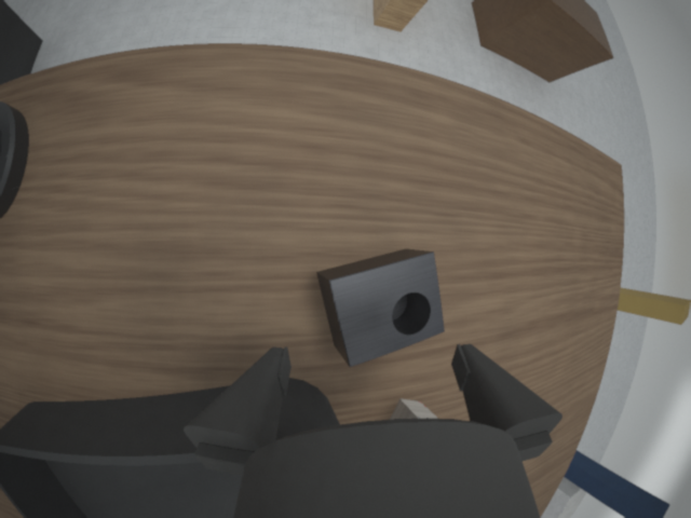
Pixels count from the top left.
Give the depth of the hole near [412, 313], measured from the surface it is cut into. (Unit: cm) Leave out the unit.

2.9

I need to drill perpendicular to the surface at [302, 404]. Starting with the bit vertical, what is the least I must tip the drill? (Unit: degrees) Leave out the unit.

90

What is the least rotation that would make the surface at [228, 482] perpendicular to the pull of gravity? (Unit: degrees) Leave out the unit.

0

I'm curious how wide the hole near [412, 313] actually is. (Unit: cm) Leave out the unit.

2.5

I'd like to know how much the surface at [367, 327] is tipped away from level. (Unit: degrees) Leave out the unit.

0

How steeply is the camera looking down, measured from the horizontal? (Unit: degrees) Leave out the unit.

73

